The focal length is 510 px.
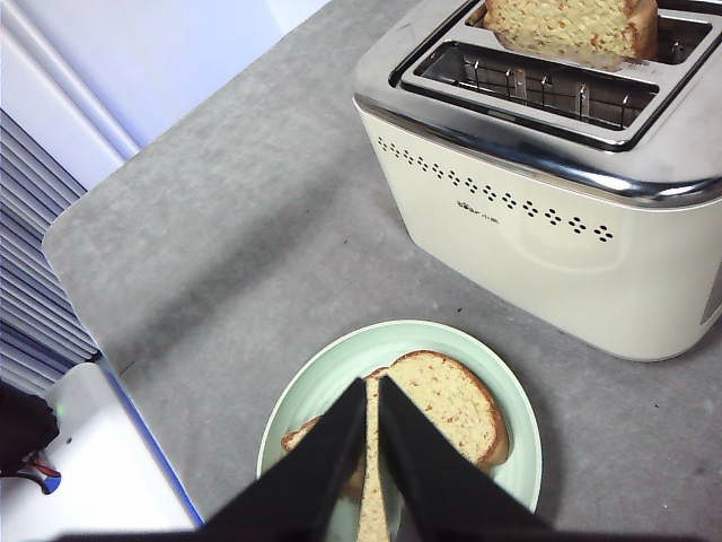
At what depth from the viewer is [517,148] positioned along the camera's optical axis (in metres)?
0.26

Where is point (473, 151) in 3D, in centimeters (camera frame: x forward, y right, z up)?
(28.0, 5.7, 6.5)

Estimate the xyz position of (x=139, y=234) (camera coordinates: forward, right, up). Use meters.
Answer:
(0.639, -0.288, 0.044)

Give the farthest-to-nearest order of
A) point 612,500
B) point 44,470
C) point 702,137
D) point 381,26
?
point 381,26
point 44,470
point 612,500
point 702,137

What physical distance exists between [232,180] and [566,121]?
47.3 centimetres

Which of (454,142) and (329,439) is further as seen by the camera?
(454,142)

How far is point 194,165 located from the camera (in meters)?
0.69

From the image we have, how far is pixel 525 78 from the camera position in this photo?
0.31 metres

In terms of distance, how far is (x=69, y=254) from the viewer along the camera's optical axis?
0.66m

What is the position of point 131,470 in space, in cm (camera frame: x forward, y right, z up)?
(45.4, -21.2, -17.9)

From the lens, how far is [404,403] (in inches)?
4.10

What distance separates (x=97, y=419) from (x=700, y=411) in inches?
20.15

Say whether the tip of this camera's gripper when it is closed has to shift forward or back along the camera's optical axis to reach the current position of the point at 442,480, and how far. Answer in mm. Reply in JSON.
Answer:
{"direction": "back", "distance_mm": 47}

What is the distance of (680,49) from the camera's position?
0.28 m

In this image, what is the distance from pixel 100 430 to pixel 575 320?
1.446 ft

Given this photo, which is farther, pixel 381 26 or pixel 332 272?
pixel 381 26

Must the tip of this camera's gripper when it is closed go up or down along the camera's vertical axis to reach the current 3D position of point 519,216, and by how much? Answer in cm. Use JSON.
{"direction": "up", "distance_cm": 6.0}

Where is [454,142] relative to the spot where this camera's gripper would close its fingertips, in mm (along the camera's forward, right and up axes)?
(165, 47, 101)

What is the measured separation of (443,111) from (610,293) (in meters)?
0.14

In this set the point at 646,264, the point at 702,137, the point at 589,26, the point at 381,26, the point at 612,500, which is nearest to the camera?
the point at 702,137

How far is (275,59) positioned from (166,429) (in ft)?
1.91

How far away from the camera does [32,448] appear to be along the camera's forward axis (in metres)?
0.50

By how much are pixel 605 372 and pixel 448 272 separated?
151mm

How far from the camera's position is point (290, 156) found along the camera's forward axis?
0.63 meters

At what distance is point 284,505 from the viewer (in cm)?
7.1

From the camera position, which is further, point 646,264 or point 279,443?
point 279,443

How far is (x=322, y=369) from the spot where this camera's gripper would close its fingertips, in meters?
0.29
